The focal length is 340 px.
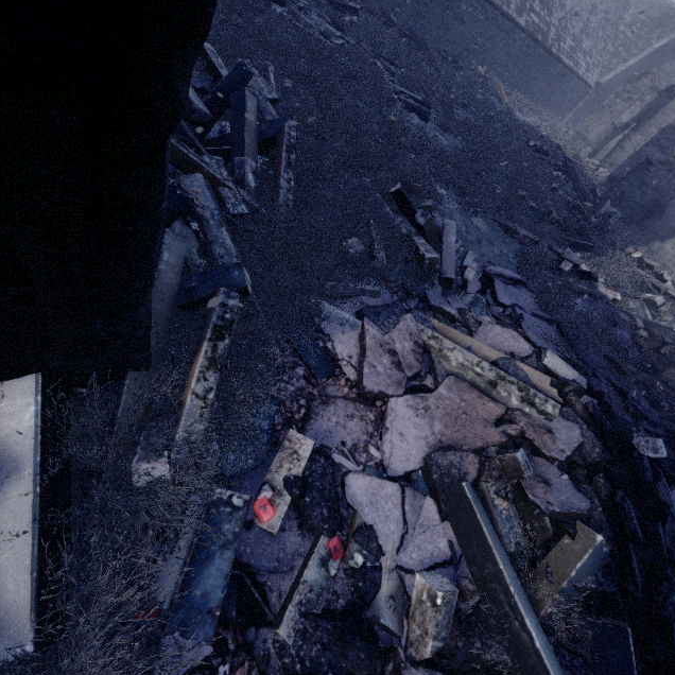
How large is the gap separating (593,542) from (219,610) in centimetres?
252

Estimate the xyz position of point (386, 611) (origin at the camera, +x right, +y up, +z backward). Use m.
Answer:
(0.31, -1.72, -2.12)

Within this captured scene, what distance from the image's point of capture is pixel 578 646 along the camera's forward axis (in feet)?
7.52

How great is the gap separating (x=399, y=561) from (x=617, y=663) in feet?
4.68

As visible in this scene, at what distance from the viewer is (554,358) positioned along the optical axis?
4055 millimetres

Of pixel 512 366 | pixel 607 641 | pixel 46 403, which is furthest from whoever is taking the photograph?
pixel 512 366

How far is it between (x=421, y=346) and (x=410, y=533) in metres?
1.76

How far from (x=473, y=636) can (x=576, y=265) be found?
6.86m

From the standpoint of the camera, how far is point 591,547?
2391 millimetres

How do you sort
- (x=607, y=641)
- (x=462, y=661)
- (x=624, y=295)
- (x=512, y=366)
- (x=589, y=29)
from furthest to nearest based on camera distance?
(x=589, y=29), (x=624, y=295), (x=512, y=366), (x=607, y=641), (x=462, y=661)

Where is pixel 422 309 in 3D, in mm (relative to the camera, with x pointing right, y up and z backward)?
(1019, 334, -4056)

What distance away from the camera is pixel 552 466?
117 inches

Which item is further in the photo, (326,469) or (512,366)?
(512,366)

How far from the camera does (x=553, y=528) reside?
265 cm

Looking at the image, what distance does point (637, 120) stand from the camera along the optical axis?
17011 mm

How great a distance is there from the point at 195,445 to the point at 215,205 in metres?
2.09

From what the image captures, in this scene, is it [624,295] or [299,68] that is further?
[624,295]

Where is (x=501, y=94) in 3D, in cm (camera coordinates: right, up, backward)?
(894, 1322, -1851)

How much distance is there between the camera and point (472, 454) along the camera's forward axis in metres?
2.80

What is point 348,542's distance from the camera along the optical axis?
2294 millimetres

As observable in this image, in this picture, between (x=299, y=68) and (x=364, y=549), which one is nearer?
(x=364, y=549)

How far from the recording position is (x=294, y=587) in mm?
1996

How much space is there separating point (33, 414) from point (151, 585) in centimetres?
101
